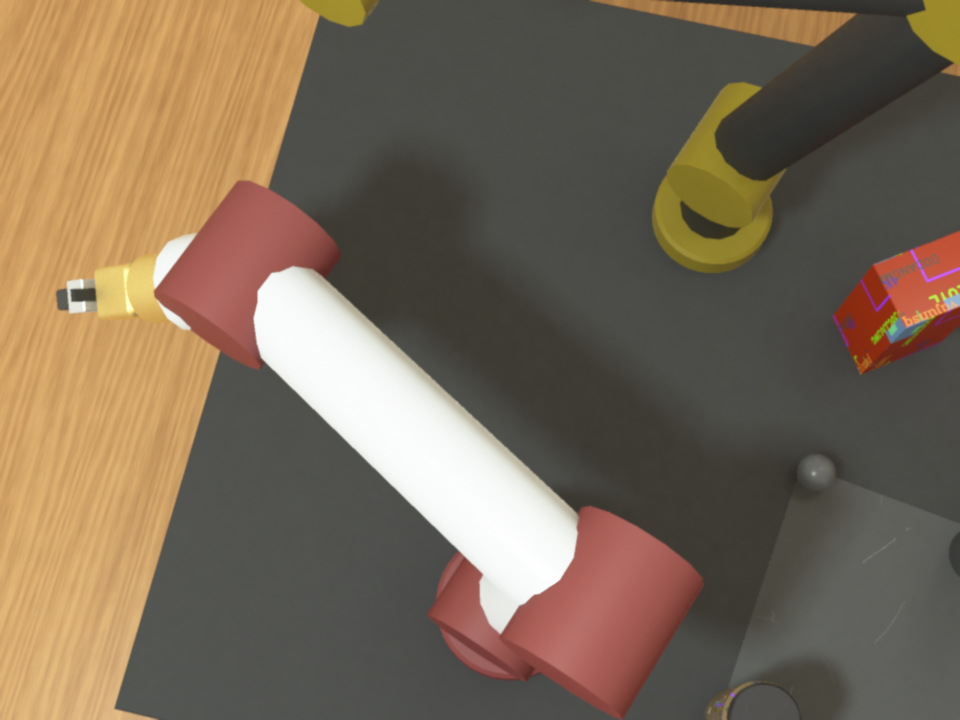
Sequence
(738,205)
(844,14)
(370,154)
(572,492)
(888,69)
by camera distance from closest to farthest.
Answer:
(888,69)
(738,205)
(572,492)
(370,154)
(844,14)

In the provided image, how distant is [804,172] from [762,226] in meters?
0.101

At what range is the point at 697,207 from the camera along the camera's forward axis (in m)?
1.353

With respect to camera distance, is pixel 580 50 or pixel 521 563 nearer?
pixel 521 563

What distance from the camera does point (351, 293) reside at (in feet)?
4.795

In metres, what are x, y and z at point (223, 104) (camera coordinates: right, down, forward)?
(-0.434, -0.432, 2.363)

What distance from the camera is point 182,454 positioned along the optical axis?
2.192 m

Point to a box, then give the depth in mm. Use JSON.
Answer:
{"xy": [903, 304], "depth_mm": 1293}

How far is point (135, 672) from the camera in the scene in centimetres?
135.1

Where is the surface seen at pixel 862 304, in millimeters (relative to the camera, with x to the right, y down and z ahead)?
(373, -54, 1364)

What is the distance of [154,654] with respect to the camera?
135.6 centimetres

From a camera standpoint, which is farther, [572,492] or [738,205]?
[572,492]

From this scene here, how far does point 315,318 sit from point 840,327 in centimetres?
60.8

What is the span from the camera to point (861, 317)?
137.9cm

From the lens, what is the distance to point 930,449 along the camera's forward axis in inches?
55.72

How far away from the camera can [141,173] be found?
2327 millimetres

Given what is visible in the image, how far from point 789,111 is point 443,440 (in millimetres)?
396

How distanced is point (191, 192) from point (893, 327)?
4.429 feet
